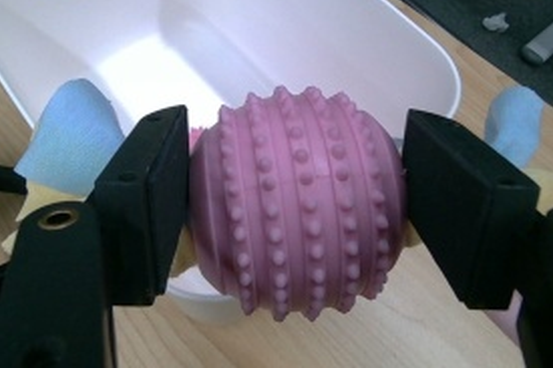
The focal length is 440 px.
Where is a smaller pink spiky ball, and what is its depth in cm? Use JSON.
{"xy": [298, 204], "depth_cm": 8.7}
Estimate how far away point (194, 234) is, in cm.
9.4
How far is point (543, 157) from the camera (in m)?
0.363
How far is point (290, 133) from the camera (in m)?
0.093
